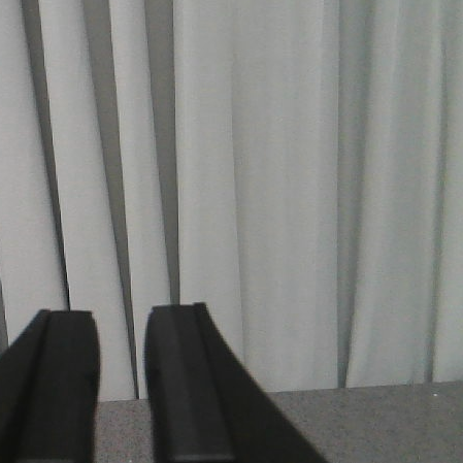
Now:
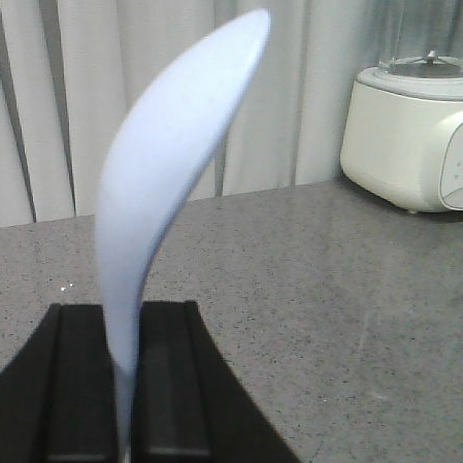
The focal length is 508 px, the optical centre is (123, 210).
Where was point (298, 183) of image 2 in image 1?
[437, 379]
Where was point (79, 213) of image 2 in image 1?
hidden
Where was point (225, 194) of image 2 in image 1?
[350, 386]
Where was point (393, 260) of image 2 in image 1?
out of view
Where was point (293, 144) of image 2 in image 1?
[429, 334]
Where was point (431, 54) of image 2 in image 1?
out of view
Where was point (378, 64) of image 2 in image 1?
out of view
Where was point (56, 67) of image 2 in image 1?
[172, 246]
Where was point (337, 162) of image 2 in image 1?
out of view
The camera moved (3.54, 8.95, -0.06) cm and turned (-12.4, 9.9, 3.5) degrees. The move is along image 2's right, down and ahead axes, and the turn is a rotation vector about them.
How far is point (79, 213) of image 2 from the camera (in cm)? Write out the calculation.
Same point in image 1: hidden, so can't triangulate
Depth ≈ 76.8 cm
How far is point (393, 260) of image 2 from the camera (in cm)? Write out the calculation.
Same point in image 1: out of view, so can't triangulate
Depth ≈ 61.4 cm
